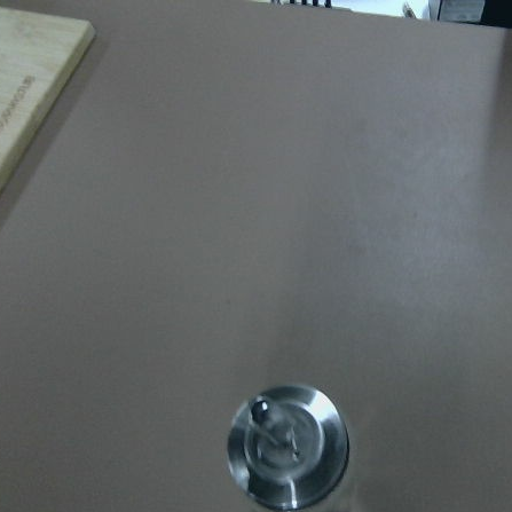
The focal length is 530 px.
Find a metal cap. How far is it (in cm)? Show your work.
Pixel: (289, 440)
Edge pixels: (288, 385), (288, 510)
Size in pixels = 510 - 385 = 125 px
Actual size ~ 5.1 cm
Distance = focal length * actual size / size in pixels = 530 * 5.1 / 125 = 21.6 cm
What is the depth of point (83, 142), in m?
0.500
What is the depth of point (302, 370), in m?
0.403
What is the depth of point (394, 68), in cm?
52.7
